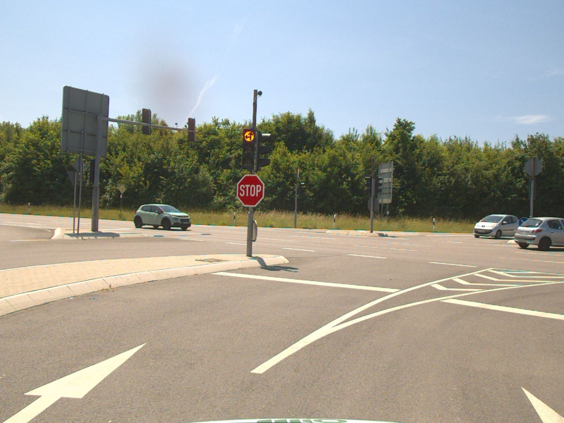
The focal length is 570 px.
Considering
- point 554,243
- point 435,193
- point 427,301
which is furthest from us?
point 435,193

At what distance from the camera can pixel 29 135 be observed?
6927cm

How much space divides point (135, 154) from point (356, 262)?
50680 millimetres

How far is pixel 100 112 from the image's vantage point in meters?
28.4

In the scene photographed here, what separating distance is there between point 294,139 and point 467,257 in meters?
49.0

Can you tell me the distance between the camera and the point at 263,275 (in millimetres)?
13320

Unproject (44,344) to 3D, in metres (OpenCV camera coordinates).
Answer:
(-2.62, 1.40, 6.26)

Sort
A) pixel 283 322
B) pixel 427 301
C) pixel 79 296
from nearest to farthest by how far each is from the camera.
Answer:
1. pixel 283 322
2. pixel 79 296
3. pixel 427 301

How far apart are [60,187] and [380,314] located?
59.2 meters

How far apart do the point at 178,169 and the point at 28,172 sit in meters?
17.5

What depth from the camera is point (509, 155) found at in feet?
211

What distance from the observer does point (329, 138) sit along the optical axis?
68090mm

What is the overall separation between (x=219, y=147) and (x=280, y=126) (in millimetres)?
7817

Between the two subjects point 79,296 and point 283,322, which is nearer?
point 283,322

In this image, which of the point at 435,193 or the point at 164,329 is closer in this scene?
the point at 164,329

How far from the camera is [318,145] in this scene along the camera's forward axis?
68.0m

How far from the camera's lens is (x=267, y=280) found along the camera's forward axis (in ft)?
41.0

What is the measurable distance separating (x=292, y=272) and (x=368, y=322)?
6264mm

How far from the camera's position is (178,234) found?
29.8 metres

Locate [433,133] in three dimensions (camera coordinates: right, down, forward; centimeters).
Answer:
(1816, -889, 6873)

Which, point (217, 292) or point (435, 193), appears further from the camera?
point (435, 193)

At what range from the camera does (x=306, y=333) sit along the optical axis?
712 cm

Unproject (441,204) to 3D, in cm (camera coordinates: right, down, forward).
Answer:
(1730, -70, 6188)
